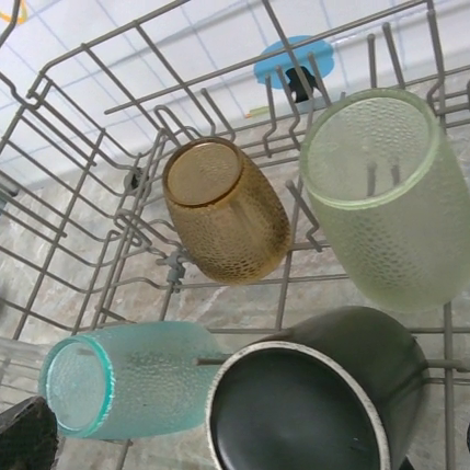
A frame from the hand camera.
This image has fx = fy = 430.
**Question:** Tell me, which is closer to the gripper's fingertips: the dark mug or the amber cup located at column 227, row 210?
**Answer:** The dark mug

**Question:** Between the rack located at column 112, row 263 and the light blue cup located at column 122, row 382, which object is the farther one from the gripper's fingertips?
**Answer:** The rack

**Question:** Which way across the photo must the pale green tumbler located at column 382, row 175 be dragged so that it reaches the rack located at column 112, row 263? Answer right or left.
**Answer:** Left

**Question:** Which way, closer to the camera or farther from it, must the rack located at column 112, row 263 be carried to arrive at the pale green tumbler?
**Answer:** Closer

